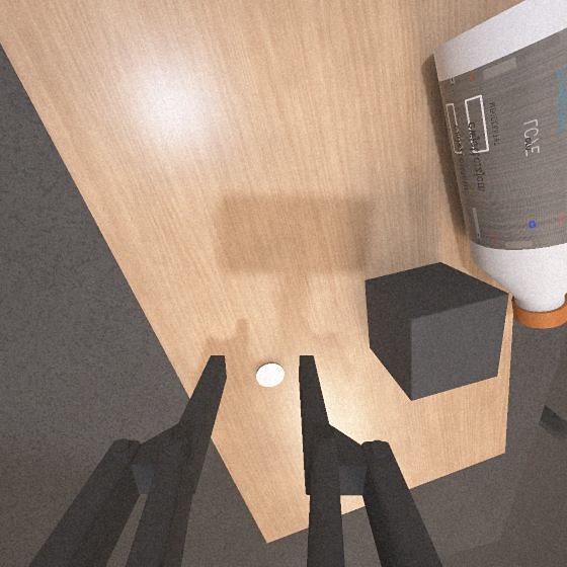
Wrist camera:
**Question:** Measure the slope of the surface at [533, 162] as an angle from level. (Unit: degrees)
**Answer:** About 39 degrees.

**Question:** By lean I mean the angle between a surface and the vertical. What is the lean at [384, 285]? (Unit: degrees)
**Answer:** About 0 degrees.

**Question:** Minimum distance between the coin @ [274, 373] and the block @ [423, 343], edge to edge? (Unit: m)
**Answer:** About 0.070 metres.

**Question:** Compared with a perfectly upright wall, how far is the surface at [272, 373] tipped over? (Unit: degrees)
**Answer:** About 90 degrees.

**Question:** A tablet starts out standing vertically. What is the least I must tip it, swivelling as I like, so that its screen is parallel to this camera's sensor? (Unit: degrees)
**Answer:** About 66 degrees.

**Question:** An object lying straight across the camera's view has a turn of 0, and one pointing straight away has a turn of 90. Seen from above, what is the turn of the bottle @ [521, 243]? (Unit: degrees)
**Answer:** About 65 degrees.

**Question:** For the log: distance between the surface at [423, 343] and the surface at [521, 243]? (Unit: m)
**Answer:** About 0.075 metres.

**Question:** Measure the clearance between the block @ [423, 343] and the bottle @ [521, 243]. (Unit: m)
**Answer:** About 0.008 metres.

